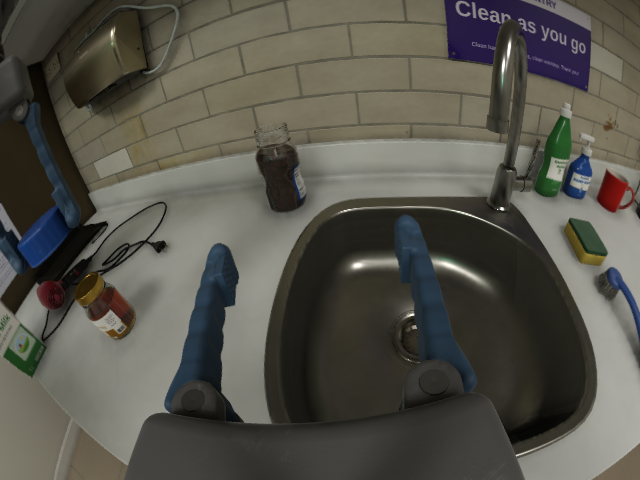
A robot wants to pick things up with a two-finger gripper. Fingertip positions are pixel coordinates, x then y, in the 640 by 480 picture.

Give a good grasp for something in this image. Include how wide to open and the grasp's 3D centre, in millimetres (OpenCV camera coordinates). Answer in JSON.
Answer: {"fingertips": [[151, 252], [169, 240]], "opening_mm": 48, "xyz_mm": [-337, 14, 458]}

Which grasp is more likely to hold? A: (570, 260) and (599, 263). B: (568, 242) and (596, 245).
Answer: B

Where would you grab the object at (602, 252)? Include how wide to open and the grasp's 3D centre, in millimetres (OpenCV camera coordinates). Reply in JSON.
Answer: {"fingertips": [[573, 252], [605, 265]], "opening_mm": 86, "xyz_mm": [474, 34, 255]}

